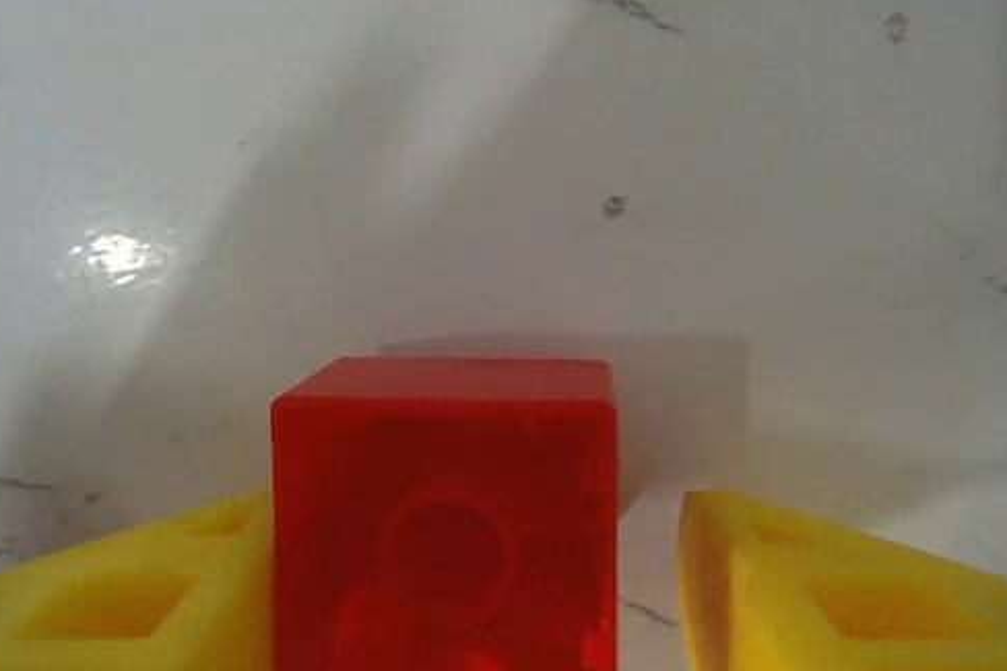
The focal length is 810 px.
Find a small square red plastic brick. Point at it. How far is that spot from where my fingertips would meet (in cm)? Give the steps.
Where the fingertips would meet: at (502, 530), depth ≈ 9.3 cm
Small square red plastic brick: at (444, 488), depth ≈ 7.3 cm
Forward = object depth − fingertip depth = 7.3 − 9.3 = -2.0 cm
Right of the fingertips ≈ -0.5 cm
Down from the fingertips ≈ -1.2 cm
Distance = √(forward² + right² + down²) = √((-2.0)² + (-0.5)² + (-1.2)²) = 2.4 cm
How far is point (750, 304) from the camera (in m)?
0.092
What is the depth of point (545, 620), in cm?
7.3
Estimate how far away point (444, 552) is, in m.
0.073
